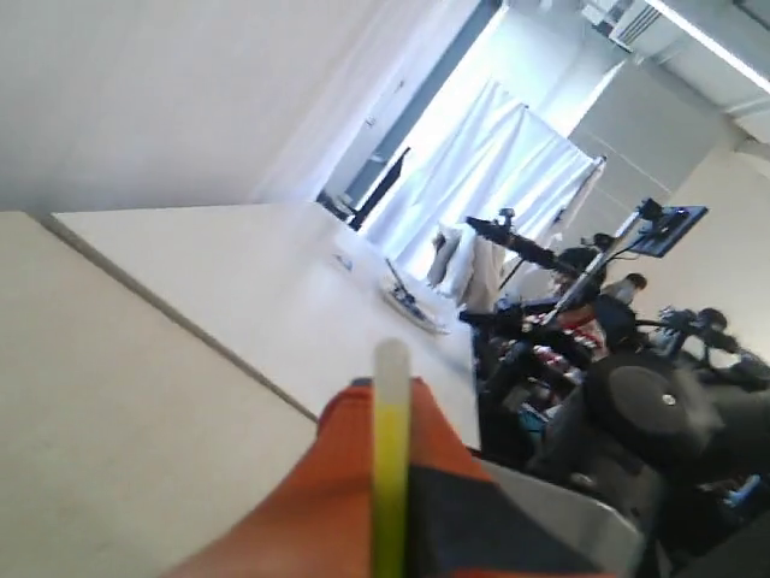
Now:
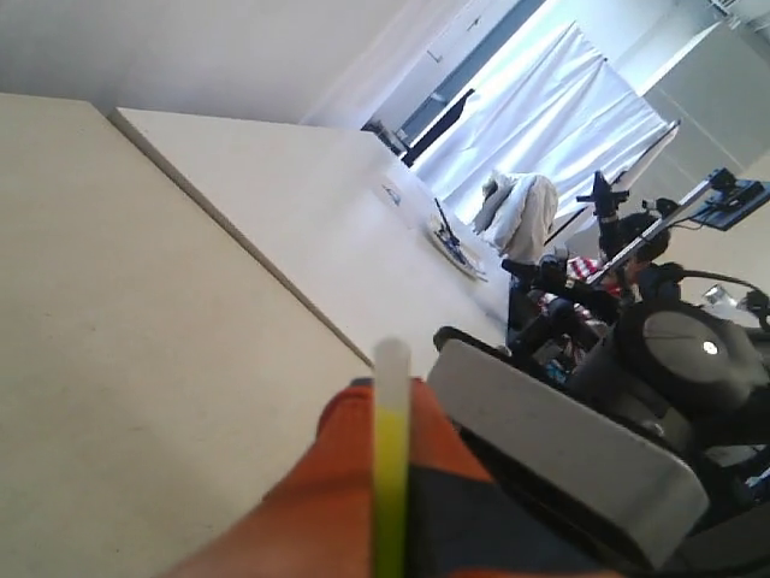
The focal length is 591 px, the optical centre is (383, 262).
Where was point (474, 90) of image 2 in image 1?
[410, 148]
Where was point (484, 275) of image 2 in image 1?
[444, 328]
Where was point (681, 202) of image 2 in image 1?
[616, 235]
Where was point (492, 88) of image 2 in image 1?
[427, 146]
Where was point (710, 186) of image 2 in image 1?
[640, 216]
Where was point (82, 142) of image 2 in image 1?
[18, 254]
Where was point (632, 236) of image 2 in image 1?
[578, 272]
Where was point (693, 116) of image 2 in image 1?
[618, 150]
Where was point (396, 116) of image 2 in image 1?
[339, 182]
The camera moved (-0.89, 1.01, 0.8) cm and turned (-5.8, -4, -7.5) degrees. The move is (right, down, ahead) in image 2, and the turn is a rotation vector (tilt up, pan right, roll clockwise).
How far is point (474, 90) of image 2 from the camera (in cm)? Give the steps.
Same point in image 1: (410, 148)
Lens distortion: small
Corrected for the turn = (410, 148) rotated by (5.8, 4, 7.5) degrees = (472, 91)
Shift in x = 472 - 474 = -2 px, too small to triangulate
Estimated depth ≈ 347.1 cm
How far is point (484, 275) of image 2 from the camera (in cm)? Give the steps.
Same point in image 1: (444, 328)
Lens distortion: small
Corrected for the turn = (444, 328) rotated by (5.8, 4, 7.5) degrees = (480, 278)
Shift in x = 480 - 484 = -4 px, too small to triangulate
Estimated depth ≈ 170.9 cm
